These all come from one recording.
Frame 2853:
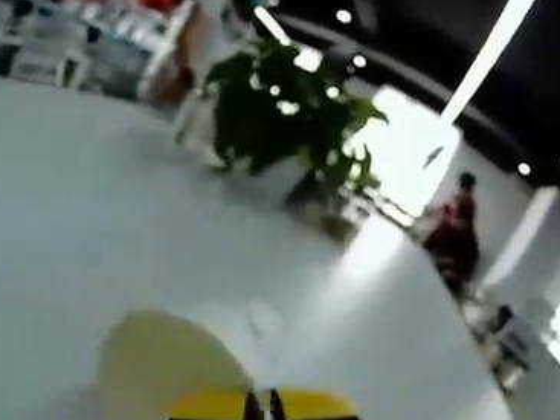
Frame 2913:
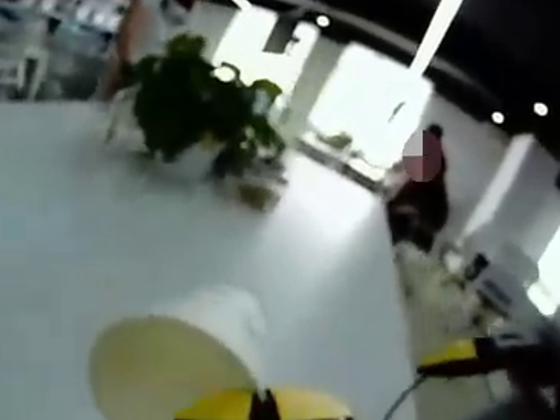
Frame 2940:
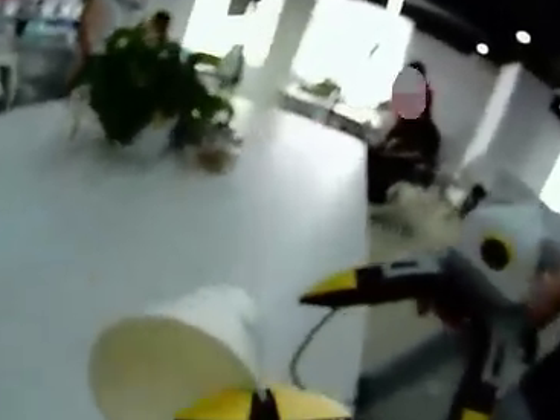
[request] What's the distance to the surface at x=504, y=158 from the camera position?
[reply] That's 3.64 m.
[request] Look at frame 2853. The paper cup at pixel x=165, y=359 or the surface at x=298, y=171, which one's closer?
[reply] The paper cup at pixel x=165, y=359, I think.
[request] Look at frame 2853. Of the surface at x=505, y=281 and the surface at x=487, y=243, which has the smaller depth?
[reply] the surface at x=505, y=281
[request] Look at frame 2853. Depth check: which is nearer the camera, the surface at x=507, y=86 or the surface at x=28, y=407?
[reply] The surface at x=28, y=407, it seems.
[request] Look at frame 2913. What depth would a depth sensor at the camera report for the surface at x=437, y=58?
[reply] About 4.01 m.
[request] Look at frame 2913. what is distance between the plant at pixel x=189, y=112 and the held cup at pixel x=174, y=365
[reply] roughly 0.56 m
